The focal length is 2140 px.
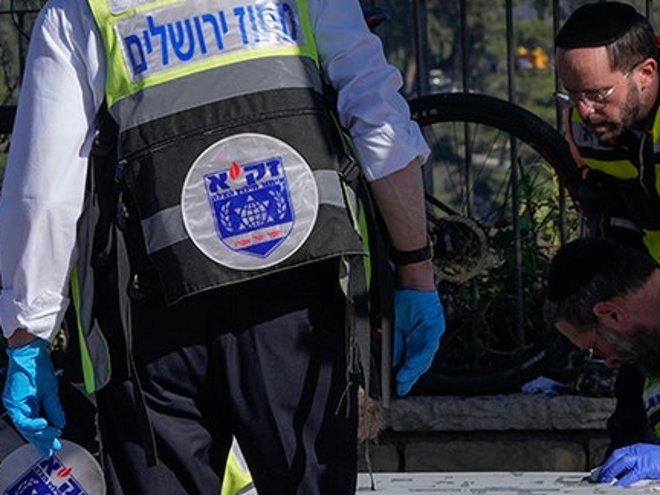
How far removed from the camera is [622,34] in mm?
5099

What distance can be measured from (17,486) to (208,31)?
904 millimetres

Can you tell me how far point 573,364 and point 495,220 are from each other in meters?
0.60

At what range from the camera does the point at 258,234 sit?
3.52 meters

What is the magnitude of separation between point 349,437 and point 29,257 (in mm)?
627

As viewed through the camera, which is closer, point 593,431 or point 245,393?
point 245,393

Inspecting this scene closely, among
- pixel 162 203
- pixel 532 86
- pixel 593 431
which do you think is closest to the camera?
pixel 162 203

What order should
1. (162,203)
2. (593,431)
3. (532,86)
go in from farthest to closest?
1. (532,86)
2. (593,431)
3. (162,203)

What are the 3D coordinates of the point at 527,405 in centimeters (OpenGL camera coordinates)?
(61, -49, -665)

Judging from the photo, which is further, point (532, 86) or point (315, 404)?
point (532, 86)

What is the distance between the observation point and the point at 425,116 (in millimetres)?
6798

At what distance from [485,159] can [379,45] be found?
3.34 m

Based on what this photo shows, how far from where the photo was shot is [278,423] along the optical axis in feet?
11.7

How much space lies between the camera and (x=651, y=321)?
4.77 meters

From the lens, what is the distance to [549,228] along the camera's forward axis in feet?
23.7

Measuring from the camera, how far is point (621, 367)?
5420 millimetres

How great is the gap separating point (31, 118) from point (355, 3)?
1.95 feet

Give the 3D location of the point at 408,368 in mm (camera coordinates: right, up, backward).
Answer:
(144, -223, -3935)

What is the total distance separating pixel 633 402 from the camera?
17.7 ft

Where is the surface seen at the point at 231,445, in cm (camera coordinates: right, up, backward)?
(-17, -35, -378)

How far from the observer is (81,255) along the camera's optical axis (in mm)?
3619

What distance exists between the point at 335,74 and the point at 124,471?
2.51 feet

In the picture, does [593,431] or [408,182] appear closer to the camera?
[408,182]
